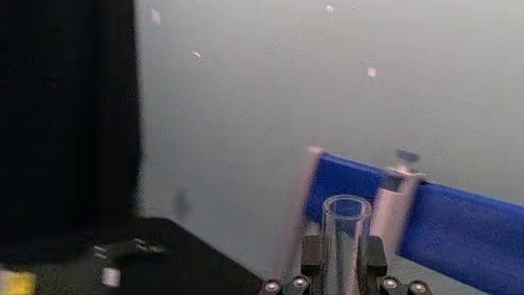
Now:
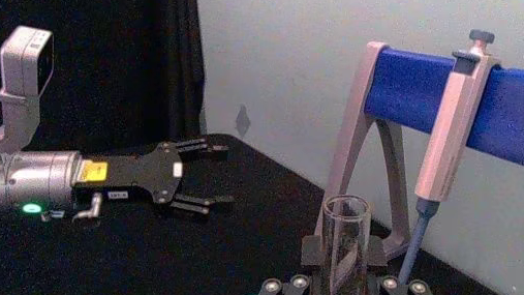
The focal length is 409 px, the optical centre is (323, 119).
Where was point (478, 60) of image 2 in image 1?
[403, 178]
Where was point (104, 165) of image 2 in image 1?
[26, 274]
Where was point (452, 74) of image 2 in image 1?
[381, 189]
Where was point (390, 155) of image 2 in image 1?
hidden
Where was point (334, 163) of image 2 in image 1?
[273, 264]
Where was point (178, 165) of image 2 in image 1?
[111, 271]
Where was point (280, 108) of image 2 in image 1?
[221, 194]
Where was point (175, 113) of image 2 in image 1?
[108, 194]
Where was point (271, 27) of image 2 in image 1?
[214, 114]
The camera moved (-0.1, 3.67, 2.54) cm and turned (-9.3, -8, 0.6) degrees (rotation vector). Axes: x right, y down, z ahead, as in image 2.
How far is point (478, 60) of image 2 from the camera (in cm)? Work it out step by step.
Match in image 1: (403, 178)
Lens distortion: small
Without the rotation = (403, 178) rotated by (9.3, 8, -0.6) degrees = (464, 111)
Disparity in y = 111 - 60 = 51 px
Pixels from centre = 111 - 119 = -8 px
Depth = (focal length · move down - pixels from centre · move ahead) / disparity = (409 · 3.67 - (-8) · 2.54) / 51 = (1501.03 - (-20.32)) / 51 = 1521.35 / 51 = 29.8 cm
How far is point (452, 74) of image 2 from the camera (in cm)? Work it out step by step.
Match in image 1: (381, 189)
Lens distortion: small
Without the rotation = (381, 189) rotated by (9.3, 8, -0.6) degrees = (440, 122)
Disparity in y = 122 - 74 = 48 px
Pixels from centre = 122 - 119 = 3 px
Depth = (focal length · move down - pixels from centre · move ahead) / disparity = (409 · 3.67 - 3 · 2.54) / 48 = (1501.03 - 7.62) / 48 = 1493.41 / 48 = 31.1 cm
